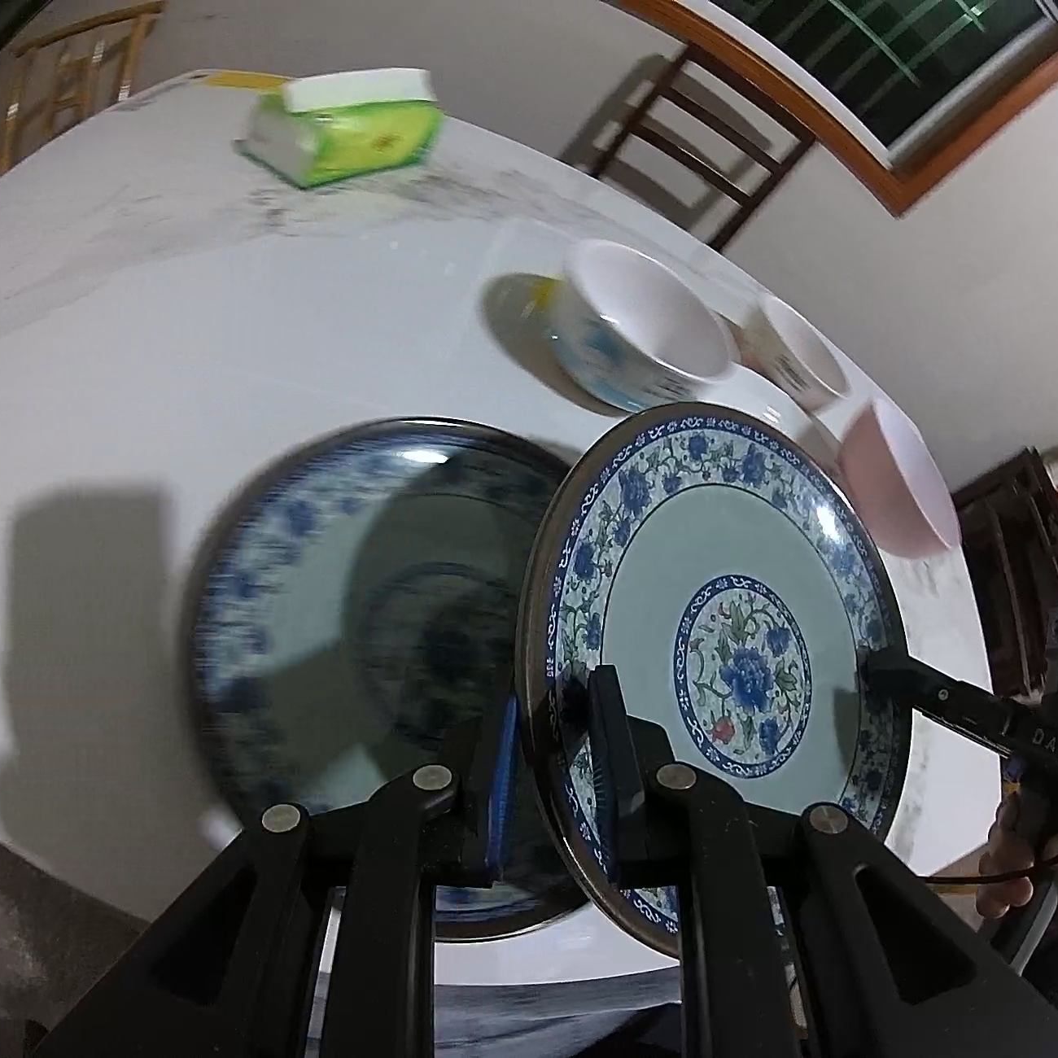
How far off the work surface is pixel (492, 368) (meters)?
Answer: 0.000 m.
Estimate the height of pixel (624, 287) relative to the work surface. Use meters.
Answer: 0.040 m.
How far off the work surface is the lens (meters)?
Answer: 0.182 m.
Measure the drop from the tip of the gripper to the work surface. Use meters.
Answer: 0.065 m.
